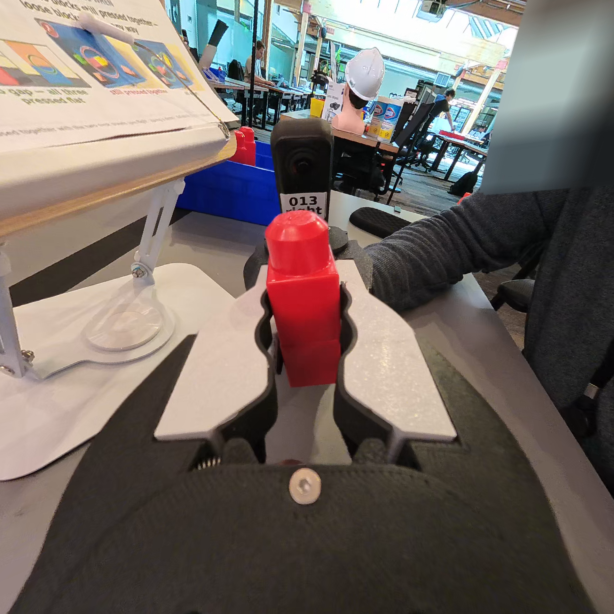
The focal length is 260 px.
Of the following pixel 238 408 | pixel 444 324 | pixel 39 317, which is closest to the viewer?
pixel 238 408

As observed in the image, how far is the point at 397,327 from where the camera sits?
0.095 m

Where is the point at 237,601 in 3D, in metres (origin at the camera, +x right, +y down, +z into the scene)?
(-0.010, 0.042, 0.037)

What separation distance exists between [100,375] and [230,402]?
21.6cm

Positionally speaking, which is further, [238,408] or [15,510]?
[15,510]

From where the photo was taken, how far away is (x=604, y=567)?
0.193 meters

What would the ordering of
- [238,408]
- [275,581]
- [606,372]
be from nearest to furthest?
[275,581] < [238,408] < [606,372]

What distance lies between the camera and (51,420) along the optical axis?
18.6 centimetres

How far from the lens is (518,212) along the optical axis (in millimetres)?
363

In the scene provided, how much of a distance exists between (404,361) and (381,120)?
199.8 cm

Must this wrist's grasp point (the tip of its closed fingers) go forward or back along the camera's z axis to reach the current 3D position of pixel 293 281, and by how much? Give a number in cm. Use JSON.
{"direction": "back", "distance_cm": 3.8}

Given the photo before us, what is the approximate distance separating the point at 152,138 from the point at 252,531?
187mm

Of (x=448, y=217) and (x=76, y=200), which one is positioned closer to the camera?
(x=76, y=200)

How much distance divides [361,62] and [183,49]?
162.7 cm

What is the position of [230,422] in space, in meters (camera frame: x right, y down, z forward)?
(-0.019, 0.029, 0.064)

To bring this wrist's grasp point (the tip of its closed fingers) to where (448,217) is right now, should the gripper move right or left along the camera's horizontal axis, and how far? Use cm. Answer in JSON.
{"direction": "right", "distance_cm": 22.9}

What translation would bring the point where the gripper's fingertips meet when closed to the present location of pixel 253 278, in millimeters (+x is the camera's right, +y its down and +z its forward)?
(-39, -11, 44)

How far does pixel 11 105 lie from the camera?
0.342 feet

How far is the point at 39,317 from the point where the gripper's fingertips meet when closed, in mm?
275

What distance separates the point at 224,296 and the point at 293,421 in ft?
0.574

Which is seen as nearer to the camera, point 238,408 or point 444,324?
point 238,408

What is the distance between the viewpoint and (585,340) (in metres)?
0.276

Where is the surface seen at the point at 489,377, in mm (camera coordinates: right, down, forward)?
(226, 88, 318)

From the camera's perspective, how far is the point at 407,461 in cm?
6.1

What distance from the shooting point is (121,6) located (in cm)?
18.4

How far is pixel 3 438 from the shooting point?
17.2cm

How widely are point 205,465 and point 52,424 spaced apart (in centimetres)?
20.3
